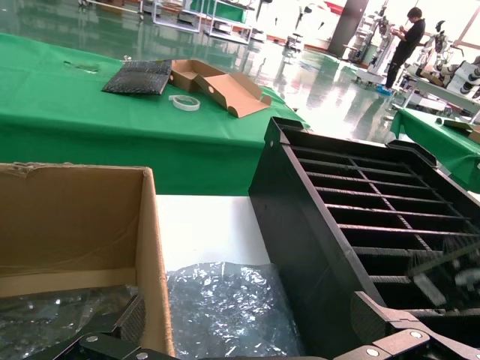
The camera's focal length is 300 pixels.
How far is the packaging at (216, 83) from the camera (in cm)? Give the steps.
Real size: about 40.6 cm
Edges: (172, 61), (265, 108)
Size in pixels = sqrt((265 - 172)^2 + (108 - 61)^2) = 104 px
Depth = focal length * real size / size in pixels = 300 * 40.6 / 104 = 117.1 cm
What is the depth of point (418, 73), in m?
4.012
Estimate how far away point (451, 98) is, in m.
3.379
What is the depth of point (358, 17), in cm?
721.0
